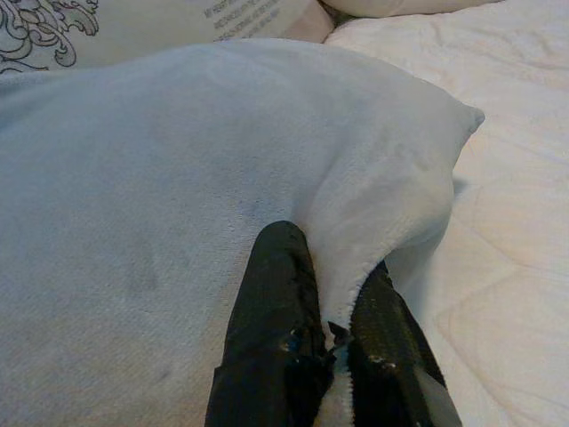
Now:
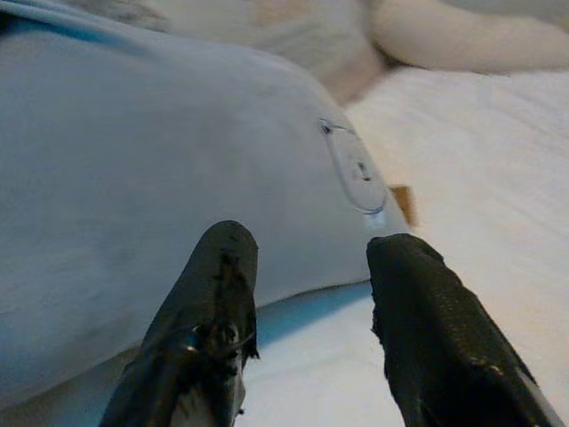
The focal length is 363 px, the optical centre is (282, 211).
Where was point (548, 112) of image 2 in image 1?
[505, 43]
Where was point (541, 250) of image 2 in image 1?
[538, 177]
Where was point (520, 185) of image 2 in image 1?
[499, 118]
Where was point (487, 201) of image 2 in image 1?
[472, 139]
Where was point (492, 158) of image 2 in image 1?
[464, 96]
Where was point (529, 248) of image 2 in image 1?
[525, 177]
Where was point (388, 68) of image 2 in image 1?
[337, 22]
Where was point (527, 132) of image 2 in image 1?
[491, 66]
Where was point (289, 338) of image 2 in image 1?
hidden
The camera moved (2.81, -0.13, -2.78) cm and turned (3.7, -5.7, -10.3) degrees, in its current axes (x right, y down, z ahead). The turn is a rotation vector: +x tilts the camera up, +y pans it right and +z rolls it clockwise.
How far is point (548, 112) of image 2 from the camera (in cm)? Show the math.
Match in image 1: (505, 43)
Lens distortion: small
Corrected for the turn = (505, 43) rotated by (-3.7, 5.7, 10.3) degrees = (578, 107)
Disparity in x = 578 - 548 = 30 px
Pixels from centre = 578 - 282 = 296 px
Depth = (focal length · move right - pixels from centre · move ahead) / disparity = (363 · 2.81 - 296 · (-2.78)) / 30 = (1020.03 - (-822.88)) / 30 = 1842.91 / 30 = 61.4 cm
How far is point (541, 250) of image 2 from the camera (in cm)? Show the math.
Match in image 1: (538, 177)
Lens distortion: small
Corrected for the turn = (538, 177) rotated by (-3.7, 5.7, 10.3) degrees = (596, 252)
Disparity in x = 596 - 541 = 55 px
Pixels from centre = 596 - 282 = 314 px
Depth = (focal length · move right - pixels from centre · move ahead) / disparity = (363 · 2.81 - 314 · (-2.78)) / 55 = (1020.03 - (-872.92)) / 55 = 1892.95 / 55 = 34.4 cm
